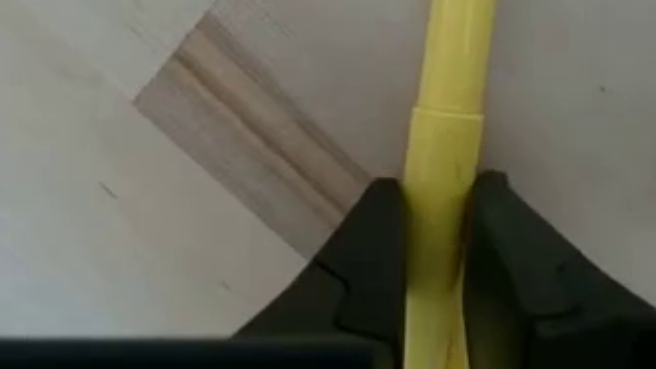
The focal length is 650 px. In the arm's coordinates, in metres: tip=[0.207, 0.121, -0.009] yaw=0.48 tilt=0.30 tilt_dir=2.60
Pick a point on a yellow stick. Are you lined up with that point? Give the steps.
Yellow stick: pixel (445, 142)
Going straight down, the gripper lands at: (410, 197)
Offset right in the image ~ 0.006 m
Offset up in the image ~ 0.012 m
Image right, in the arm's axes = (cos(yaw), sin(yaw)) = (cos(0.48), sin(0.48)) = (0.887, 0.462)
Image up, in the arm's axes = (-sin(yaw), cos(yaw)) = (-0.462, 0.887)
Move = offset right * image right + offset up * image up = 0.006 * (0.887, 0.462) + 0.012 * (-0.462, 0.887) = (0.000, 0.013) m
Target = tip + move = (0.207, 0.121) + (0.000, 0.013) = (0.207, 0.134) m
Distance to move = sqrt(0.000**2 + 0.013**2) = 0.013 m
Lined up (within 0.02 m)? 0.013 < 0.02, so yes
